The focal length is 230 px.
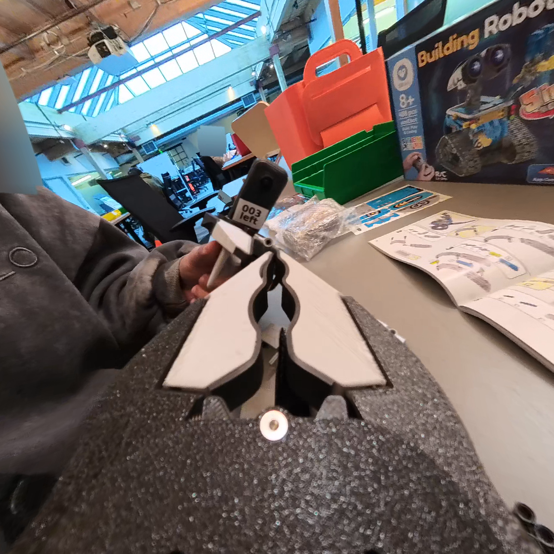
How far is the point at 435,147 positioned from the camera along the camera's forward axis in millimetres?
427

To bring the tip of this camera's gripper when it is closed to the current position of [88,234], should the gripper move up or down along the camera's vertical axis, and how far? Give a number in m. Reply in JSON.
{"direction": "up", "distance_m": 0.046}

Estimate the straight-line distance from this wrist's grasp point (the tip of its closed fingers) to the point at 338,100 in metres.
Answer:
0.710

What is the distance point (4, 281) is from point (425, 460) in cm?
32.5

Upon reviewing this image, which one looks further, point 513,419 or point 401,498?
point 513,419

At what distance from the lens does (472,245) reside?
0.833 feet

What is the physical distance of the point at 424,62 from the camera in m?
0.366

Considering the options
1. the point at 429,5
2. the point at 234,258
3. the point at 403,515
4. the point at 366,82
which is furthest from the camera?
the point at 429,5

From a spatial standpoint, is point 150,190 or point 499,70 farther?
point 150,190

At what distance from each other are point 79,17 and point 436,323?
5.856 m

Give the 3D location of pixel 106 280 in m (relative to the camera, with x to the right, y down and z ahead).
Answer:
(-0.249, 0.005, 0.339)

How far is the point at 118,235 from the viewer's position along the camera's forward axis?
15.12 inches

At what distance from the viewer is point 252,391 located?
0.076 m

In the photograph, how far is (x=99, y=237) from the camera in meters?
0.354

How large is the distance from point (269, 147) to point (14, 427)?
1.313 meters

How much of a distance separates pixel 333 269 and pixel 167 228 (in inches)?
45.88

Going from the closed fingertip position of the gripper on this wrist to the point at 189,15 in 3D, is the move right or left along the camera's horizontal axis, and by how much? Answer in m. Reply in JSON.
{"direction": "left", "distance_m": 1.434}

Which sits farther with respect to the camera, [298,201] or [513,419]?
[298,201]

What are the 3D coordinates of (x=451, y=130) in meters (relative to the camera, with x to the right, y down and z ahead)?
(0.290, -0.243, 0.386)

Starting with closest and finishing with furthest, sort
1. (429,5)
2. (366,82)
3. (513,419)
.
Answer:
(513,419) < (366,82) < (429,5)

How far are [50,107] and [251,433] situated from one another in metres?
7.485

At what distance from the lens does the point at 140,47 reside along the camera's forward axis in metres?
4.624

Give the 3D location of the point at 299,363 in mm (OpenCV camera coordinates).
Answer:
(7, 26, 70)

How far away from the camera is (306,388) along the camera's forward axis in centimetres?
7.2

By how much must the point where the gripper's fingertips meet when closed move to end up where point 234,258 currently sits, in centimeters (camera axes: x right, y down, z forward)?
(-4.3, -0.4, 8.7)

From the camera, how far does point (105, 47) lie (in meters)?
3.405

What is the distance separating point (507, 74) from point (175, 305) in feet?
1.708
